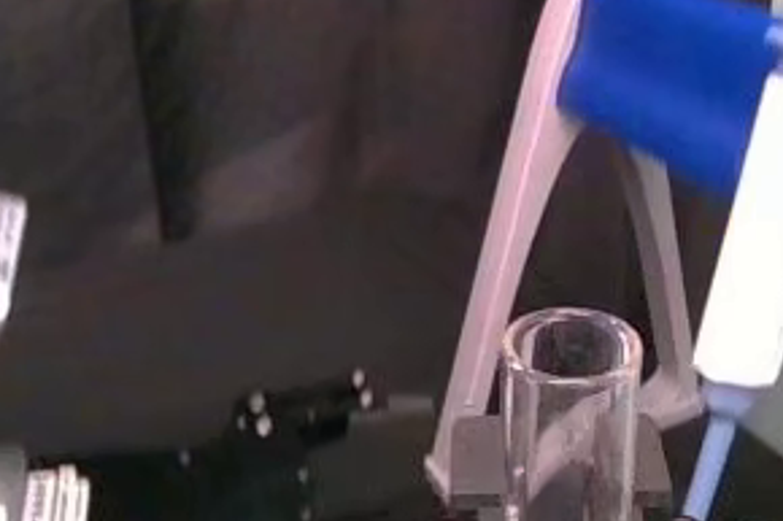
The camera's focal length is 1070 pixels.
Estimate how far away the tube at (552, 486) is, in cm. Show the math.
True size ≈ 1.7 cm
Edges: (504, 486), (631, 488)
Size in pixels = √((631 - 504)² + (488 - 486)²) = 127 px
Depth = focal length × true size / size in pixels = 1070 × 1.7 / 127 = 14.3 cm
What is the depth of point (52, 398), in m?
0.629
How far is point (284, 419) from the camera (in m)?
0.406
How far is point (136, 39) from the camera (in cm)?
75.0
